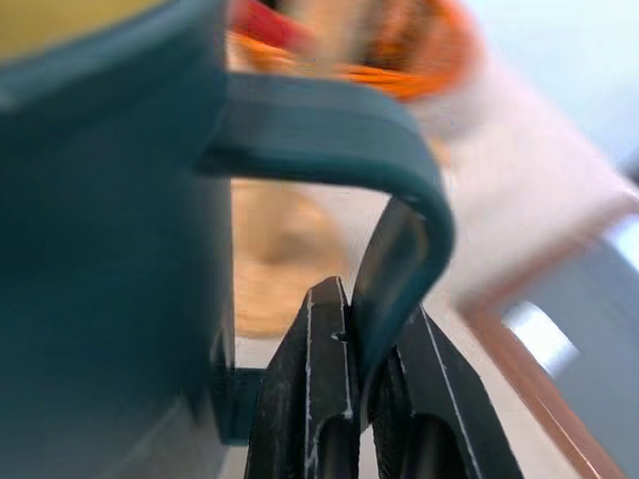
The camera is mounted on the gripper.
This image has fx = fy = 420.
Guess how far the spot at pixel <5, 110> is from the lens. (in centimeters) About 3.9 centimetres from the camera.
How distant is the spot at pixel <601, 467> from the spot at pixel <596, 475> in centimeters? I get 0.5 centimetres.
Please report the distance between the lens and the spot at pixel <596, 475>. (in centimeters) Close to 22.2 centimetres.
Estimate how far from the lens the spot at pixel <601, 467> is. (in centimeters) Close to 22.3 centimetres.
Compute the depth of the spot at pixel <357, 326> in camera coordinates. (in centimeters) About 7.4 centimetres.
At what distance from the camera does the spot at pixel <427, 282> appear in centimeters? Looks like 5.8 centimetres.
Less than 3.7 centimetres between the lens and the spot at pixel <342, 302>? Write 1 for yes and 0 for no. 0
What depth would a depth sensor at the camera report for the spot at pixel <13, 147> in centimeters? Its depth is about 4.1 centimetres.
